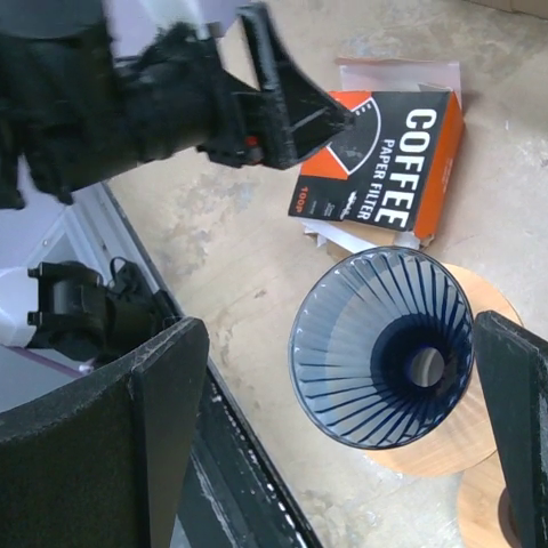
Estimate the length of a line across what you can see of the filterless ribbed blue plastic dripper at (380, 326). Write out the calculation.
True size ≈ 9.7 cm
Endpoints: (380, 248), (380, 449)
Size in pixels = 449 − 248 = 201 px
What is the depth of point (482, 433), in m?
0.26
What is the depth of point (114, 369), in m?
0.11
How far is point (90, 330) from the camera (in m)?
0.48
